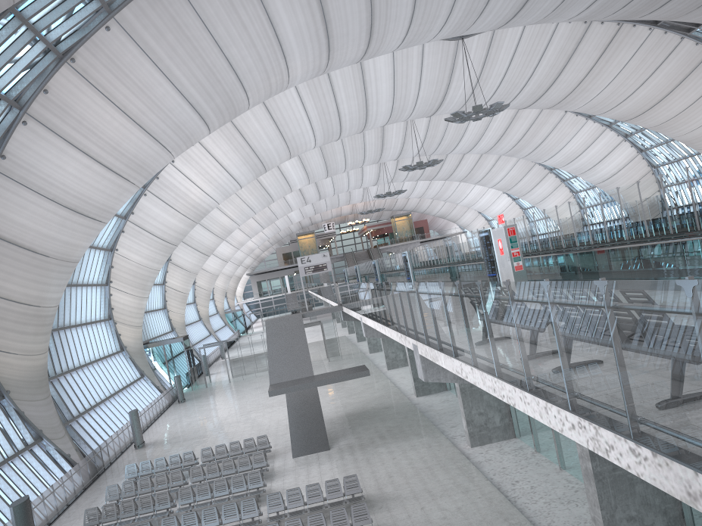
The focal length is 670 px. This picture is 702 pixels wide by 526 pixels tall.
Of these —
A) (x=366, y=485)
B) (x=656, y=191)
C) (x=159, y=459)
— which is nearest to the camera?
(x=656, y=191)

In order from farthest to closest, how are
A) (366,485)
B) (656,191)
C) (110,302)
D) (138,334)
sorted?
(138,334), (110,302), (366,485), (656,191)

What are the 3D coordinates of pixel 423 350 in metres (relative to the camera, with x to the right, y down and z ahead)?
(1.25, 1.50, 11.52)

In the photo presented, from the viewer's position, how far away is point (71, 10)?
20246 mm

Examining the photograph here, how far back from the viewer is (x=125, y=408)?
38914mm

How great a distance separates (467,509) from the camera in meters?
16.8

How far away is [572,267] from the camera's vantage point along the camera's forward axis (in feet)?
53.1

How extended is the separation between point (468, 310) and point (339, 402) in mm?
27307

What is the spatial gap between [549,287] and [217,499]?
58.0ft

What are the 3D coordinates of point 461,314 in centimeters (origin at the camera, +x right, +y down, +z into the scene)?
(136, 63, 826)

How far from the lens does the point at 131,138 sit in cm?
2637

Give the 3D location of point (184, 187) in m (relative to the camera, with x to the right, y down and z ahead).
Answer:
(-10.67, -4.85, 43.19)

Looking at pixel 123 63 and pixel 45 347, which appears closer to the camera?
pixel 123 63

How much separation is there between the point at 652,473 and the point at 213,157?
40.7 meters

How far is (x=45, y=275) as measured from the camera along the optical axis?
27.4 metres

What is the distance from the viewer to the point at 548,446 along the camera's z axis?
63.6 ft

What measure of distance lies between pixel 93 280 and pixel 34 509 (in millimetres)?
20524

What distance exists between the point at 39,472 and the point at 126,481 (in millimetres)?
5192

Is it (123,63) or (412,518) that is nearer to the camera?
(412,518)

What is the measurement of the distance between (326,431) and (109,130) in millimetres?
14209

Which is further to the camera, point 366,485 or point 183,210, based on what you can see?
point 183,210

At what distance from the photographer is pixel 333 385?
39.9 meters

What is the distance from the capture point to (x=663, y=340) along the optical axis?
146 inches
